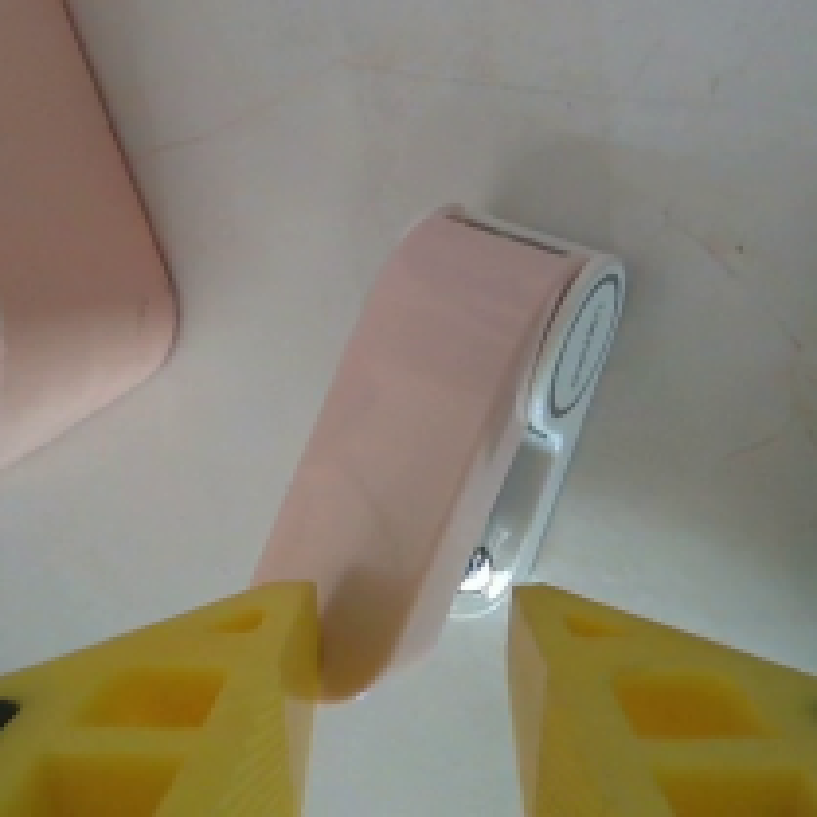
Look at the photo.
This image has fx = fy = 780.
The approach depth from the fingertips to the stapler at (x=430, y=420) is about 0.4 in.
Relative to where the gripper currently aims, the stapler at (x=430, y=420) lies 0.1 in right and 0.8 in up.
